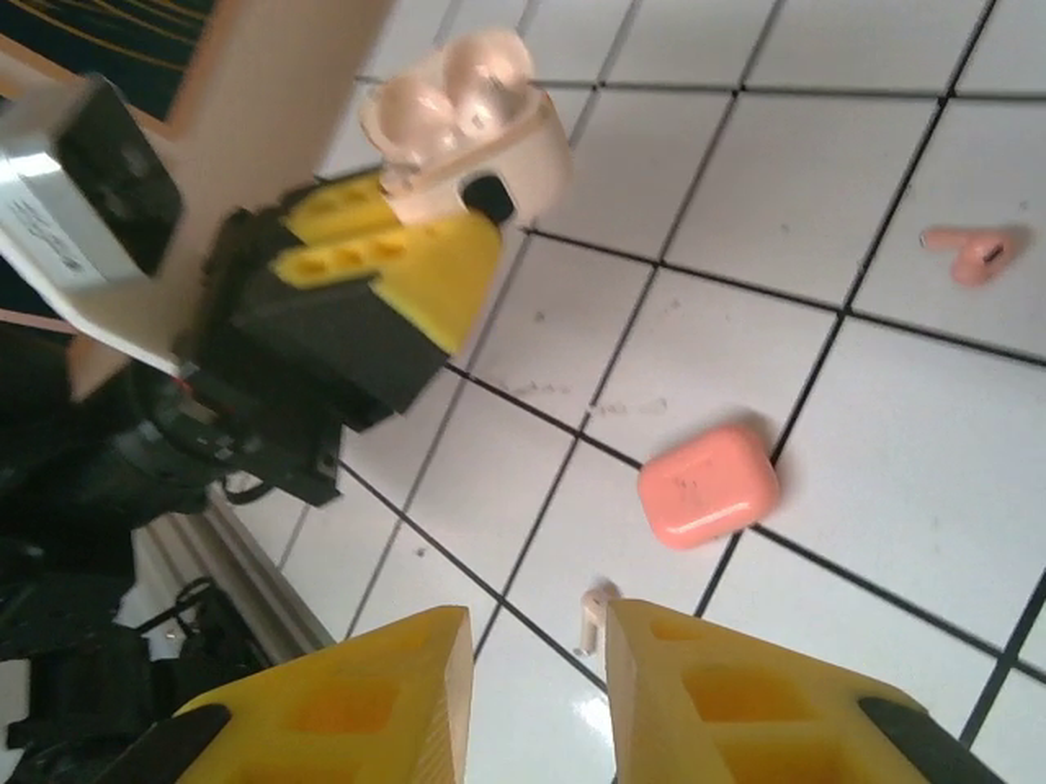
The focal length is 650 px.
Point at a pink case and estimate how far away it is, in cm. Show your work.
Position in the image: (713, 485)
Opposite edges: (647, 514), (768, 461)
Size in pixels = sqrt((768 - 647)**2 + (514 - 461)**2) = 132 px
Real size ~ 5.7 cm
Distance from the camera = focal length * real size / size in pixels = 650 * 5.7 / 132 = 28.1 cm
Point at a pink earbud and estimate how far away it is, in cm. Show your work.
Position in the image: (986, 249)
Opposite edges: (968, 284), (970, 229)
Size in pixels = sqrt((970 - 968)**2 + (284 - 229)**2) = 55 px
Real size ~ 2.1 cm
Distance from the camera = focal length * real size / size in pixels = 650 * 2.1 / 55 = 24.8 cm
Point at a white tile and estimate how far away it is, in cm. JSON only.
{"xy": [804, 172], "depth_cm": 30.4}
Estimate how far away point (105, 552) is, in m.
0.25
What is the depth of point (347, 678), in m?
0.07
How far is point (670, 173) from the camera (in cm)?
35.3
